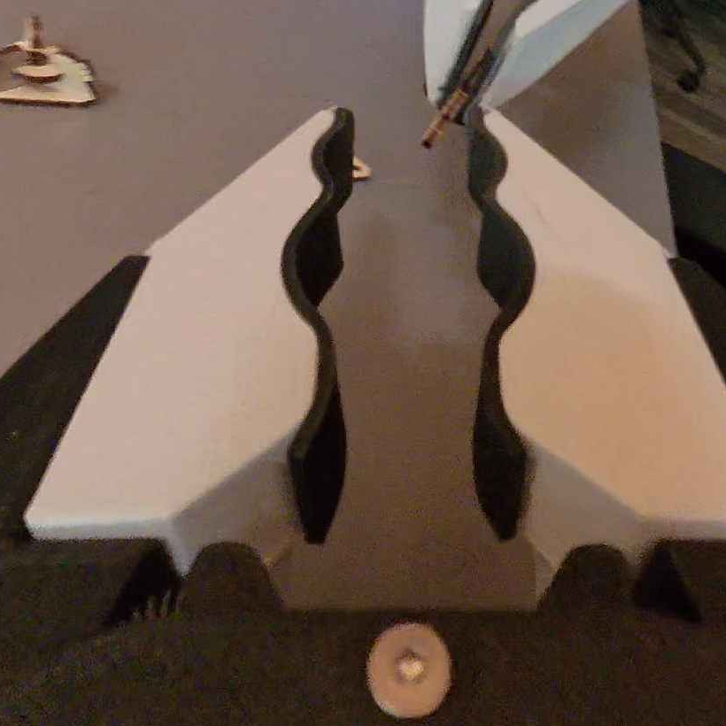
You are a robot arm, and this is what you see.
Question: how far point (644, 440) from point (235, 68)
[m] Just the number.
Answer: 0.237

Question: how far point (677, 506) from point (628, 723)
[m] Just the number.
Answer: 0.021

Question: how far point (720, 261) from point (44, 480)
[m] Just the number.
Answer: 0.445

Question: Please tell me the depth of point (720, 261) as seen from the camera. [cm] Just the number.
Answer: 43.1

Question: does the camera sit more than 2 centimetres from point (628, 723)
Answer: yes

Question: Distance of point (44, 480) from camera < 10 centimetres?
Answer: yes

